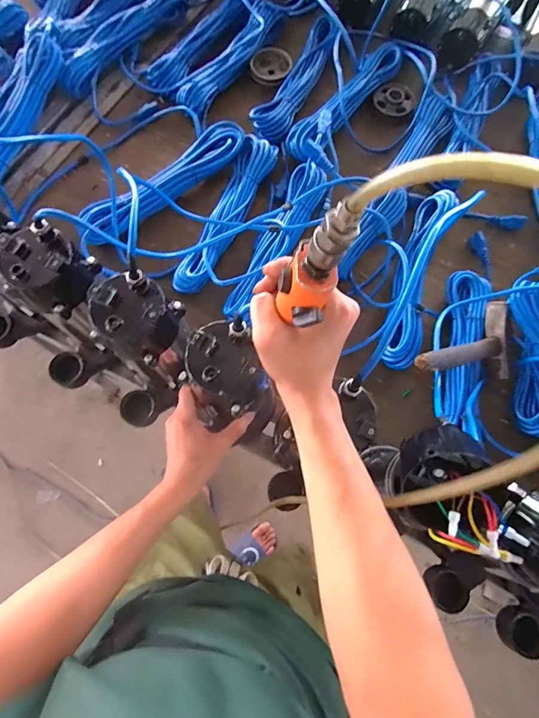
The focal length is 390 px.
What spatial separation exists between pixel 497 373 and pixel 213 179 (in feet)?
2.023

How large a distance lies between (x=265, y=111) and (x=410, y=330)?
540mm

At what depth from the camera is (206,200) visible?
0.754 m

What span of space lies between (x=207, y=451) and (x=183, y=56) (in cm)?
84.6

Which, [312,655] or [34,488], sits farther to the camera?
[34,488]

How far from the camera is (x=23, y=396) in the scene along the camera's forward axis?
1.437m

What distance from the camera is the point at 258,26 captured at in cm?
84.8

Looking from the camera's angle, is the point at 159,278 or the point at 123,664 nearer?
the point at 123,664

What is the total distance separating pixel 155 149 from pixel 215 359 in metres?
0.640

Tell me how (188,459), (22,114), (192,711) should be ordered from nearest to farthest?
(192,711), (188,459), (22,114)

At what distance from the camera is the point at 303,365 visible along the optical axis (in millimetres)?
320

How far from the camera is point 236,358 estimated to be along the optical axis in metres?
0.426

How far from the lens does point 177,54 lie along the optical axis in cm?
83.5

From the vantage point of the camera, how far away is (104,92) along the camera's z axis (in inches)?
33.43

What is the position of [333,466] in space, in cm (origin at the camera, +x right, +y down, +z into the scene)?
(5.2, 8.8, 31.8)

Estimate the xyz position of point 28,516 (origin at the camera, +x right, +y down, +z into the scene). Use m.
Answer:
(-0.819, 0.535, 1.330)

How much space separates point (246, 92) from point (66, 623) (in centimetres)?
97.8

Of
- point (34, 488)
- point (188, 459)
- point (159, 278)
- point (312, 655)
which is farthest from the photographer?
point (34, 488)

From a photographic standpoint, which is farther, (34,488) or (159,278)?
(34,488)

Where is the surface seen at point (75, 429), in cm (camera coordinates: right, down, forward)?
(-71.2, 26.0, 143.9)

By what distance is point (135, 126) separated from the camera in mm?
809

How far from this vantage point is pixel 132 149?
826 mm
